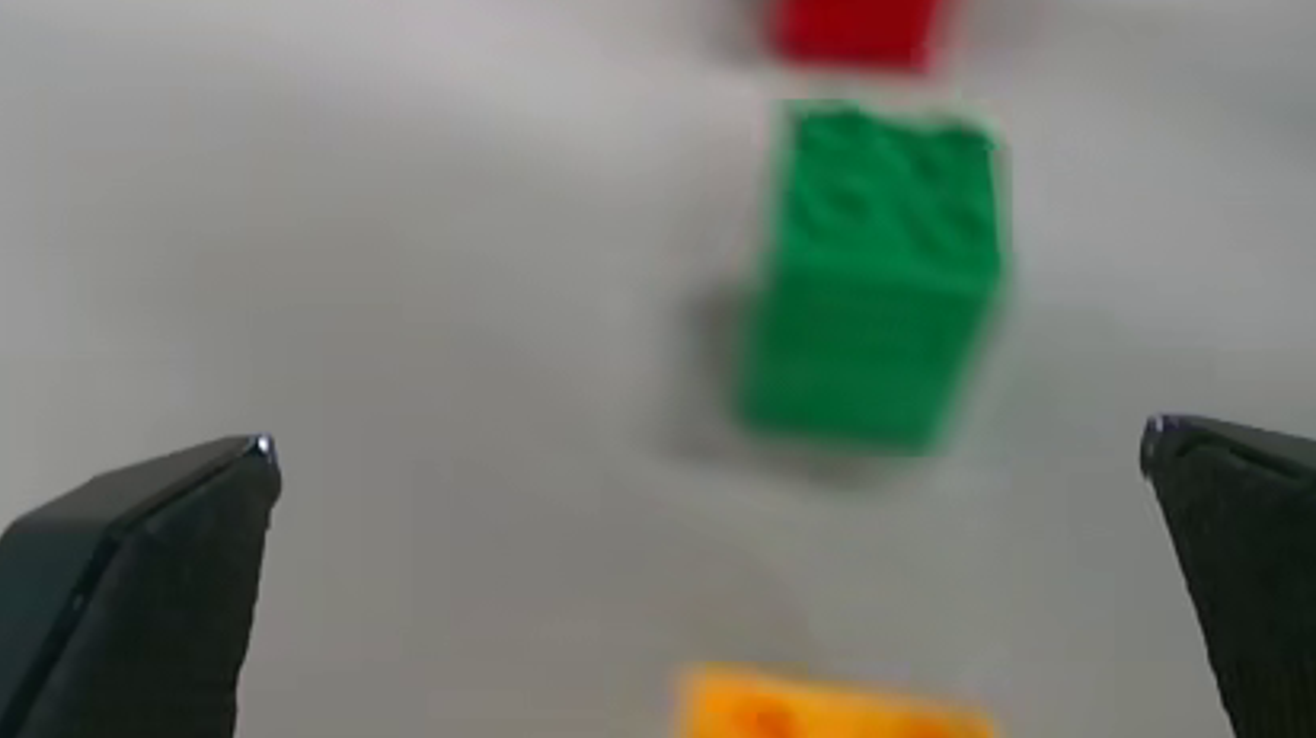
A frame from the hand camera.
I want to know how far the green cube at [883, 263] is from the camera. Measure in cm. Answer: 16.0 cm
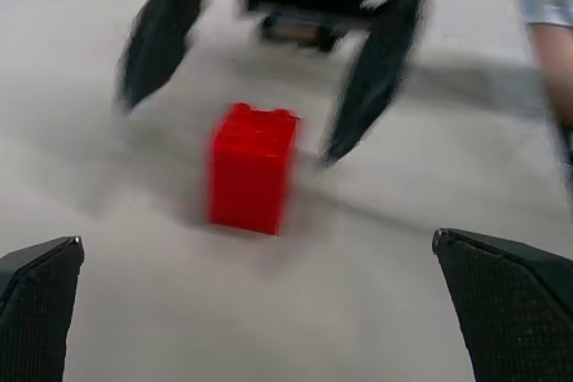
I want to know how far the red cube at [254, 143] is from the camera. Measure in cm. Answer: 18.6 cm
